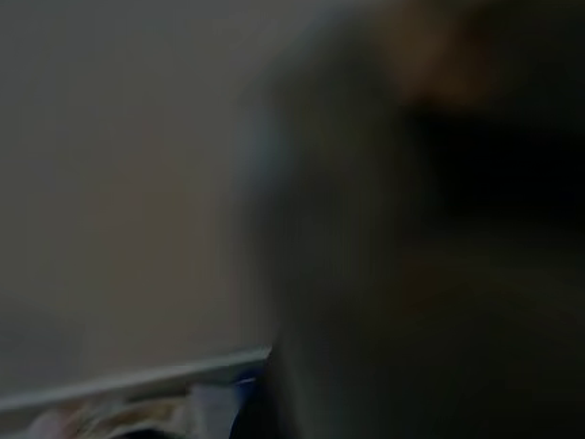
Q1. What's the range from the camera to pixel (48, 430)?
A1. 29.0 in from the camera.

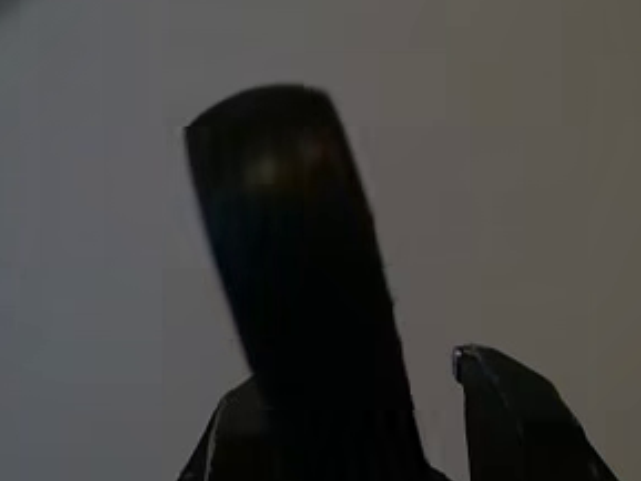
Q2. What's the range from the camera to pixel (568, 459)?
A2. 3.3 in from the camera.

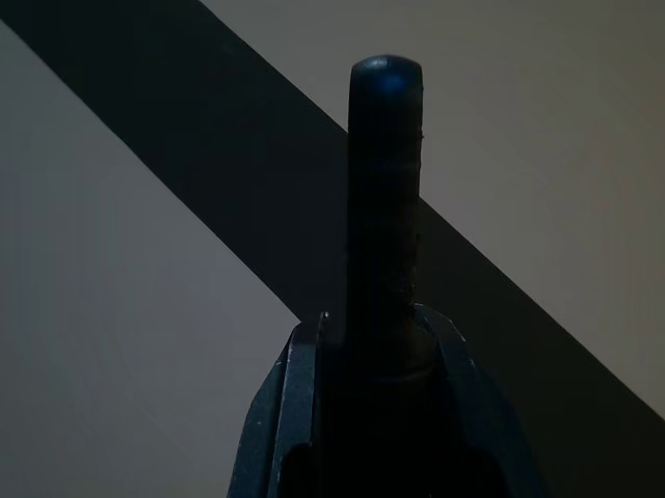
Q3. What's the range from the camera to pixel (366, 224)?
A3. 2.7 in from the camera.

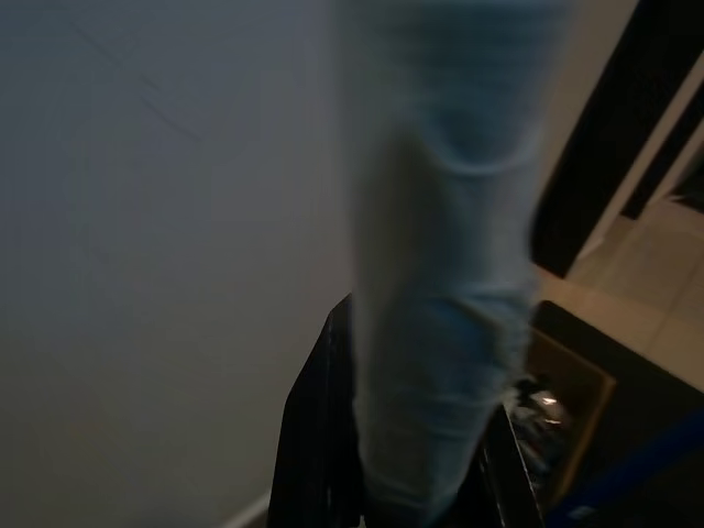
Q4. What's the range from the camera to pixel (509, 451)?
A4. 2.7 in from the camera.

